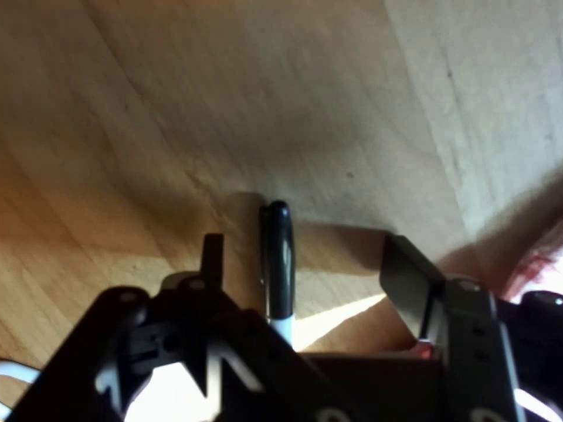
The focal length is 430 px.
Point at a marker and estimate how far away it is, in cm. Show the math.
Pixel: (280, 264)
Opposite edges: (262, 273), (295, 272)
Size in pixels = sqrt((295 - 262)^2 + (273 - 272)^2) = 33 px
Actual size: about 1.3 cm
Distance from the camera = focal length * actual size / size in pixels = 430 * 1.3 / 33 = 16.9 cm
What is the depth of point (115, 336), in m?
0.099
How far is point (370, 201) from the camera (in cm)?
16.0
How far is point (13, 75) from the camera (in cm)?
15.6
